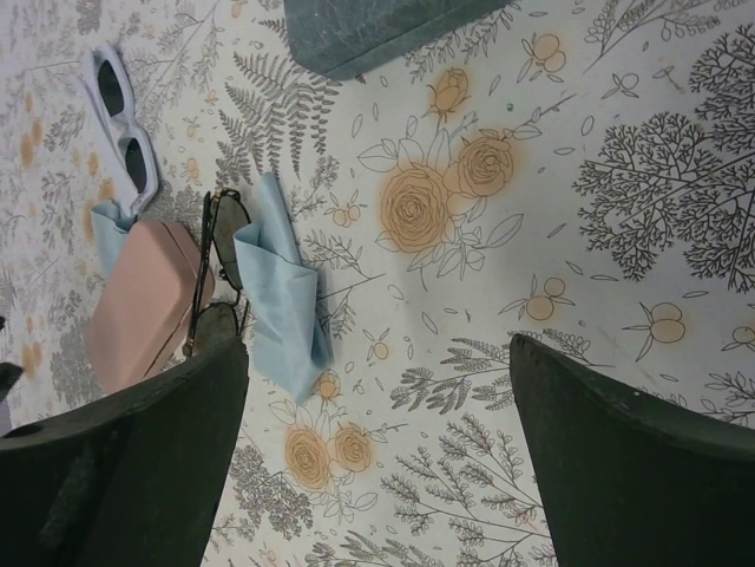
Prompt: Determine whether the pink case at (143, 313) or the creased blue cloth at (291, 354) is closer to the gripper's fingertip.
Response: Nearer: the creased blue cloth

